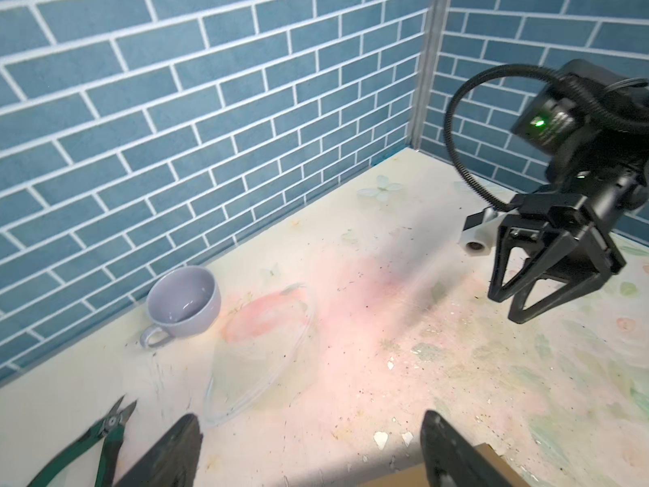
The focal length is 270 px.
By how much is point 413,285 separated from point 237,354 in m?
0.35

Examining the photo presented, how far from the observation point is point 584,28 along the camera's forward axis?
57.6 centimetres

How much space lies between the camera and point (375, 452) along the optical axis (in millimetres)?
350

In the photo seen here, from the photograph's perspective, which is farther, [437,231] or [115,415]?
[437,231]

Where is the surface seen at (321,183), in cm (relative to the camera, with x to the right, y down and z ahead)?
(-1.2, -15.2, 77.4)

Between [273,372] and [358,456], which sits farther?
[273,372]

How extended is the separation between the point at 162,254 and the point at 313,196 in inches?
16.01

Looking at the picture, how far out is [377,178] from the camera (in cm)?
78.9

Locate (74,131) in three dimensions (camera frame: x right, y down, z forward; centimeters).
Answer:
(-36.0, -15.0, 38.2)

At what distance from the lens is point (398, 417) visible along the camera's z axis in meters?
0.38

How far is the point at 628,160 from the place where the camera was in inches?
10.61

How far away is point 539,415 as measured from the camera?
14.85 inches

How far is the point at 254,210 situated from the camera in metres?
0.66

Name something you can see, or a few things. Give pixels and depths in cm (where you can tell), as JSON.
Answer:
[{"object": "clear plastic dish", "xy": [261, 358]}, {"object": "lilac cup", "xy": [183, 303], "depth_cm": 48.8}]

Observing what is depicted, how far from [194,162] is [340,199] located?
36.3 centimetres

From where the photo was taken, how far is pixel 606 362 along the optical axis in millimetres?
426

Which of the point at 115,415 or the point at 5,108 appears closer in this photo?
the point at 5,108

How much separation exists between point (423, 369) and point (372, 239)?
11.02 inches
